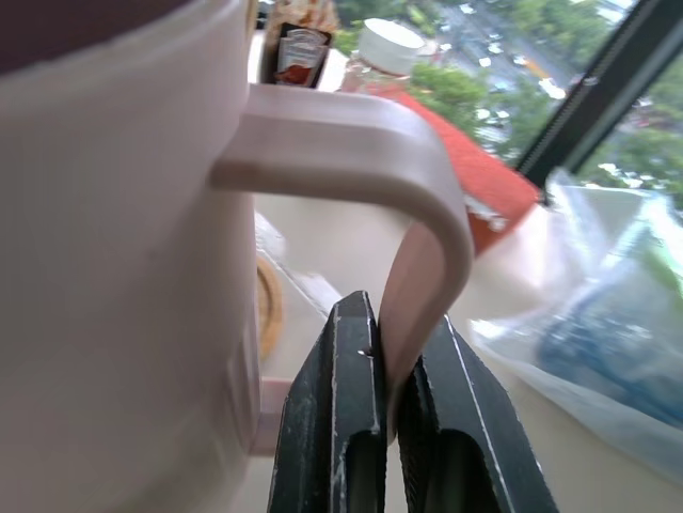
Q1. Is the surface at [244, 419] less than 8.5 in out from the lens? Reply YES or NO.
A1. YES

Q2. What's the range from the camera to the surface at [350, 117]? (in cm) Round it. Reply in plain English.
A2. Measured from the camera, the surface at [350, 117] is 6 cm away.

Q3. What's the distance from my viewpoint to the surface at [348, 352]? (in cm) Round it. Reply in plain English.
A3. From the lens, the surface at [348, 352] is about 7 cm away.

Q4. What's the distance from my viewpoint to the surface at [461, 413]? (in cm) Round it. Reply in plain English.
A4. The surface at [461, 413] lies at roughly 6 cm from the camera.

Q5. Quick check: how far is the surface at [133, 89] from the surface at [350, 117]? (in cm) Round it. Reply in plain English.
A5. From the surface at [133, 89] to the surface at [350, 117] it is 3 cm.

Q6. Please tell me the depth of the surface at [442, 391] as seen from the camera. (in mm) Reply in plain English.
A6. The estimated depth of the surface at [442, 391] from the camera is 62 mm.

